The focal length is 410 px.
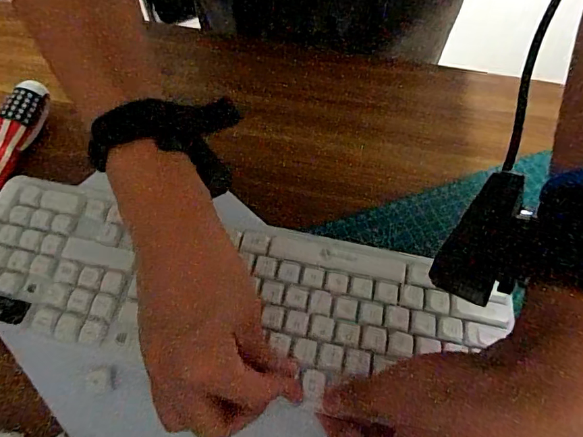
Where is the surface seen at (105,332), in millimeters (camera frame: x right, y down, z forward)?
(-138, 85, 298)

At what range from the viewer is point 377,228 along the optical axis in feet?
1.168

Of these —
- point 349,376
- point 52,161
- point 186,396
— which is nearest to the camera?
point 186,396

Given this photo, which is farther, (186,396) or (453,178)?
(453,178)

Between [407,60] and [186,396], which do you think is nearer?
[186,396]

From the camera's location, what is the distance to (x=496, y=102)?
1.305 feet

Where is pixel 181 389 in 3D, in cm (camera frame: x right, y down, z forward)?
(-6.7, 10.5, 24.7)

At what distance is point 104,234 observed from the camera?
331 mm

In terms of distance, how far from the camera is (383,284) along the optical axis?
31.7 cm

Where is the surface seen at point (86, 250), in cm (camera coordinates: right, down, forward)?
(-16.6, 2.6, 32.4)

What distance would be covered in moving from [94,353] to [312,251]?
0.590 feet

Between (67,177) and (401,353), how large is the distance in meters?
0.337

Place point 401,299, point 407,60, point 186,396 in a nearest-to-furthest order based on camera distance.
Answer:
point 186,396, point 401,299, point 407,60

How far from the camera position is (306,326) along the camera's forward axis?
0.301 metres

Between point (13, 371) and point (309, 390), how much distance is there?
446 mm

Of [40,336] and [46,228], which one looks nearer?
[40,336]

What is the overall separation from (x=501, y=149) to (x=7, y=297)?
425mm

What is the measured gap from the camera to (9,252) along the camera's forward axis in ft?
1.050

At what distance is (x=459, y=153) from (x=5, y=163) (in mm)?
412

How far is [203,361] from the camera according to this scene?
25.2cm

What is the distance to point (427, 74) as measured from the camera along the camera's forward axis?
42.6 centimetres

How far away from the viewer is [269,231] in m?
0.337

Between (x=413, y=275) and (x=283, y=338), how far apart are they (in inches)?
4.36
